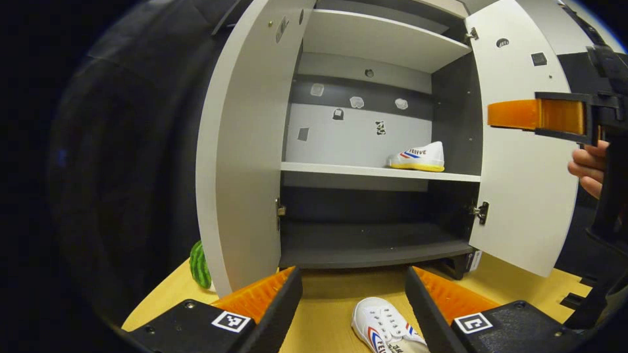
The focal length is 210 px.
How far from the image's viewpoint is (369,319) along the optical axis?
0.26m

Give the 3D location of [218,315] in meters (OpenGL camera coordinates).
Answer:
(-0.049, -0.071, -0.070)

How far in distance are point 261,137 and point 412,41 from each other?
564mm

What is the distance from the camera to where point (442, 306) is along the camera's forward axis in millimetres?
74

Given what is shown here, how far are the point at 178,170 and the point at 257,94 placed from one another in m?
0.60

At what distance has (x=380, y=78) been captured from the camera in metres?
0.60

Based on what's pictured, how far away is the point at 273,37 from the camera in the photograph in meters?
0.16

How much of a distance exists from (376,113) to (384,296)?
0.57 meters

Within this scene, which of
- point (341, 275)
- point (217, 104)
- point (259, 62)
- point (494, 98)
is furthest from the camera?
point (341, 275)

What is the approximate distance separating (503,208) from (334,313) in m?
0.42

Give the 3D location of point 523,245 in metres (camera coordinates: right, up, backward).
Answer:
(0.379, -0.151, -0.223)

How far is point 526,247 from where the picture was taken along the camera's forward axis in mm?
212

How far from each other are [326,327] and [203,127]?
15.52 inches

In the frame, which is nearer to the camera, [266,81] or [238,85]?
[238,85]

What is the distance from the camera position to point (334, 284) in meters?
0.44

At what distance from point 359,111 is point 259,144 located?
46.5 cm

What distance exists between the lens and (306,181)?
613mm

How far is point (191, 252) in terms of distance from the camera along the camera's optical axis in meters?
0.38

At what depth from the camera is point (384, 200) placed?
615 millimetres

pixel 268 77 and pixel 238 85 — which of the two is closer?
pixel 238 85

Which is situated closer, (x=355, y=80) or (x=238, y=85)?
(x=238, y=85)

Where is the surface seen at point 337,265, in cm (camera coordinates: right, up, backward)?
(3.7, -18.5, -35.3)

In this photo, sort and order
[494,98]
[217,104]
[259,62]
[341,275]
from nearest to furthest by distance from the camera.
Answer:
[217,104], [259,62], [494,98], [341,275]
